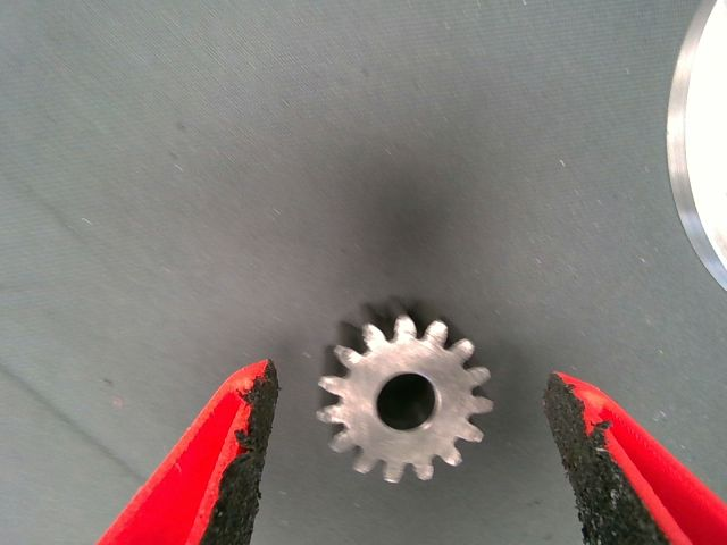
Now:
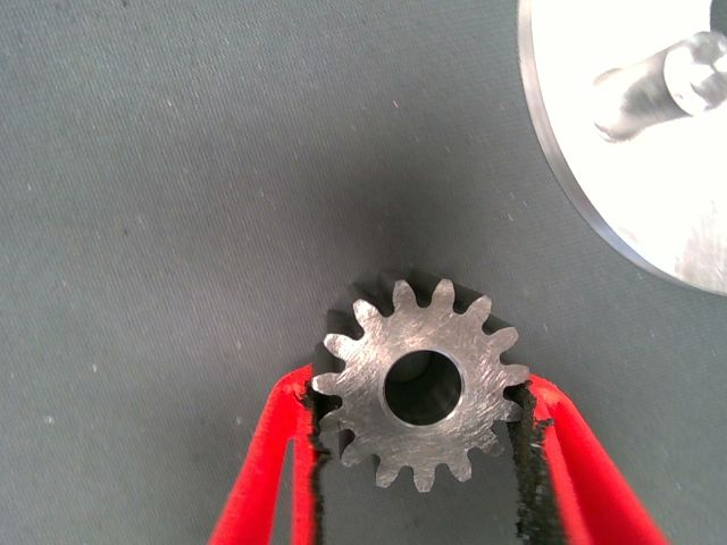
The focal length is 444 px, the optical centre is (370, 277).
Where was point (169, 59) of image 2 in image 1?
[391, 116]
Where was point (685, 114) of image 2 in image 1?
out of view
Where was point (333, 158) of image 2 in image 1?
[507, 202]
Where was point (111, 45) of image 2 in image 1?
[350, 104]
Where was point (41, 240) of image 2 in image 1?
[279, 251]
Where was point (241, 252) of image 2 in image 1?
[428, 272]
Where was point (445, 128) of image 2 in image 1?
[598, 183]
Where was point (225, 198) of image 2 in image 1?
[421, 228]
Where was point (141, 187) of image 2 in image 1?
[358, 215]
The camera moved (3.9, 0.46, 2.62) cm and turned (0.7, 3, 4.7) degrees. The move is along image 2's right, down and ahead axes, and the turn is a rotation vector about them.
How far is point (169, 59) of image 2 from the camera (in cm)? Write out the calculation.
Same point in image 1: (391, 116)
Lens distortion: small
Without the rotation = (391, 116) rotated by (-0.7, -3, -4.7) degrees = (355, 122)
Shift in x = 355 − 169 = 186 px
Pixels from centre = 355 − 370 = -15 px
Depth = (focal length × move right − pixels from centre × move ahead) / shift = (444 × 3.9 − (-15) × 2.62) / 186 = (1731.6 − (-39.3)) / 186 = 1770.9 / 186 = 9.5 cm
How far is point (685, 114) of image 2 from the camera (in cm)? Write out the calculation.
Same point in image 1: out of view, so can't triangulate
Depth by eye ≈ 8.1 cm
